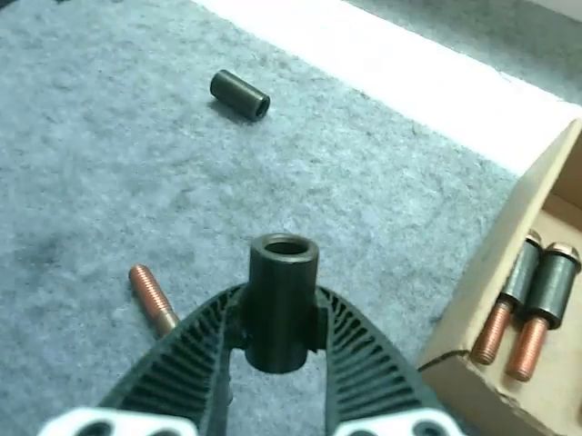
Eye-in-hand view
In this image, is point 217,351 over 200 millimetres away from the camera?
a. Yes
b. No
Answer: b
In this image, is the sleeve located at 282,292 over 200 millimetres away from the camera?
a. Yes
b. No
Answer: b
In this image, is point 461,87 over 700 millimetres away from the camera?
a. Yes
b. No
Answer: b
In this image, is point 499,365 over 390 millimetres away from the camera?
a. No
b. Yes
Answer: a
